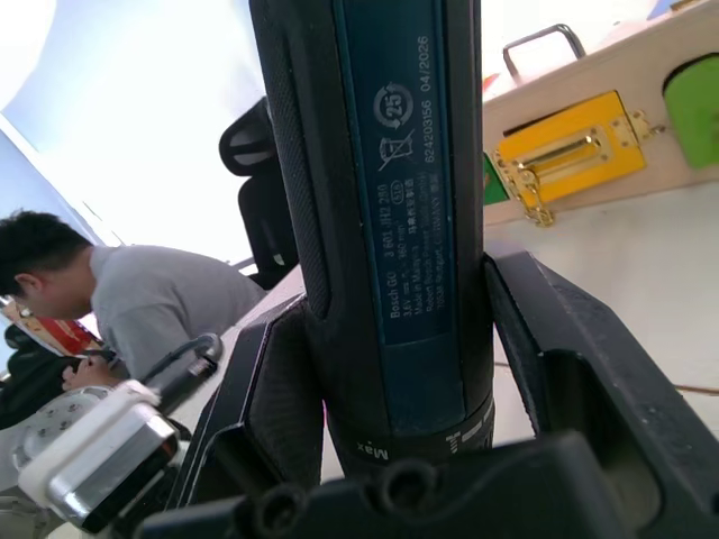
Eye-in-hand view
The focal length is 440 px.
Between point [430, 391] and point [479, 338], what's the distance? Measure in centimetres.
1.3 cm
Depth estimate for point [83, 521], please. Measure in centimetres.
16.8 cm
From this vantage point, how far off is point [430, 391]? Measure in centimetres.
7.6 cm
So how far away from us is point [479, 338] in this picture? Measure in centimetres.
7.8 cm
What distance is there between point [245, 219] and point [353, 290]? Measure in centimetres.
105.3 cm
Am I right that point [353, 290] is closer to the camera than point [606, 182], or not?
yes
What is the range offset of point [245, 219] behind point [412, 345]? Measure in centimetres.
100.6 cm
